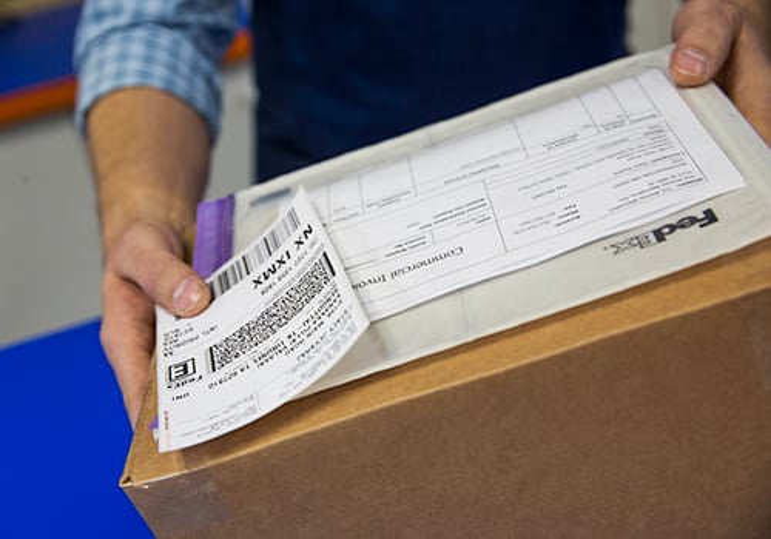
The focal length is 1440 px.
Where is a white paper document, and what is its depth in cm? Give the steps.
Position in the image: (520, 193)
Endpoints: (338, 251), (705, 131)
Size in pixels = √((705 - 338)² + (251 - 131)²) = 386 px
True size ≈ 22.9 cm
Depth = focal length × true size / size in pixels = 1440 × 22.9 / 386 = 85.4 cm
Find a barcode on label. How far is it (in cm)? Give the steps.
Position in the image: (272, 316)
Endpoints: (208, 368), (332, 267)
Size in pixels = √((332 - 208)² + (368 - 267)²) = 160 px
True size ≈ 9.2 cm
Depth = focal length × true size / size in pixels = 1440 × 9.2 / 160 = 82.8 cm
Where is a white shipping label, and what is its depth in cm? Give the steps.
Position in the image: (258, 333)
Endpoints: (159, 447), (332, 247)
Size in pixels = √((332 - 159)² + (447 - 247)²) = 264 px
True size ≈ 15.2 cm
Depth = focal length × true size / size in pixels = 1440 × 15.2 / 264 = 82.9 cm
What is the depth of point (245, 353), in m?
0.824
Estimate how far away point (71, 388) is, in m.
1.164
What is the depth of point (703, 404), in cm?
78.7
